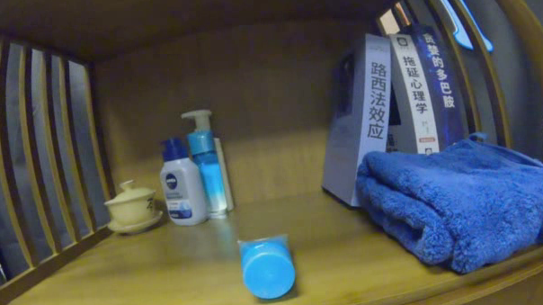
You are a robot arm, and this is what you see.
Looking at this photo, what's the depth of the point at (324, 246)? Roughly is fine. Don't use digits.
twenty-three centimetres
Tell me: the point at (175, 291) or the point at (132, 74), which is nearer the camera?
the point at (175, 291)
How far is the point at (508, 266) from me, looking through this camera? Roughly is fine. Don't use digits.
thirteen centimetres
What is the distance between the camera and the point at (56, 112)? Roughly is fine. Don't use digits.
thirty-six centimetres
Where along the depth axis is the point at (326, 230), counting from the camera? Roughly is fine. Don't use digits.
twenty-seven centimetres
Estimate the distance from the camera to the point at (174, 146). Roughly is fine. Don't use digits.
thirty-nine centimetres
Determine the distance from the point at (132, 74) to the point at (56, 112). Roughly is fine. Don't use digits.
sixteen centimetres
